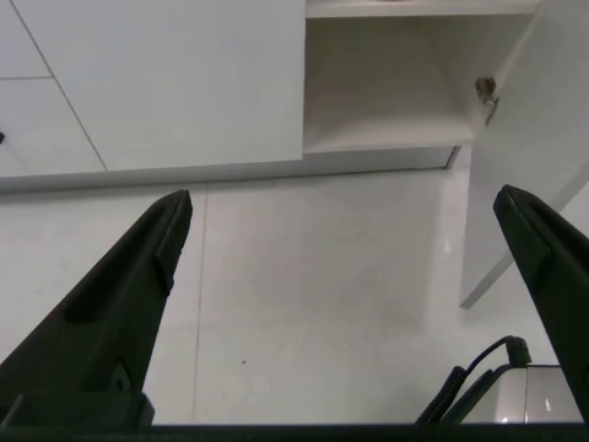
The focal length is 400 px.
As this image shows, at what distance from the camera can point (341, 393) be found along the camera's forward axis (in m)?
0.629

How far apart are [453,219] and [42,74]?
0.773 m

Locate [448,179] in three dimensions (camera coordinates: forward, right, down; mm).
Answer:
(900, 352, -94)

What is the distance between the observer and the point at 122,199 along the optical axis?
0.869 meters

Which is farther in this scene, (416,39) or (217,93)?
(416,39)

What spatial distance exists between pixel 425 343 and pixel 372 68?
58.2 centimetres

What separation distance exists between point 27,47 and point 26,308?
43.0 centimetres

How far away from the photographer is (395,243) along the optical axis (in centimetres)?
79.6

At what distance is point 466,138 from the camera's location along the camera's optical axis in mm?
753

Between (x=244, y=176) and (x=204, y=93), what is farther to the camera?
(x=244, y=176)

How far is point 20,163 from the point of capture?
753 mm

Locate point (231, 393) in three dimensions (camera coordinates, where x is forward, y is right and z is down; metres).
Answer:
(0.632, -0.098, 0.271)

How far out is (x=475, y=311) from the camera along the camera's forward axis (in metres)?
0.708

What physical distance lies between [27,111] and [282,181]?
0.469 m

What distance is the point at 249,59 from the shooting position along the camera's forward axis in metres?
0.616

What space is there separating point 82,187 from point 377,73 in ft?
2.215

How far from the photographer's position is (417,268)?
0.763m

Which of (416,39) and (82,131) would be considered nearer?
(82,131)

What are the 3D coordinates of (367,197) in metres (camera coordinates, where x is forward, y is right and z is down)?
(0.869, 0.159, -0.052)

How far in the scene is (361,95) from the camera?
0.818m

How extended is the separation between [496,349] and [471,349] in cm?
4.0
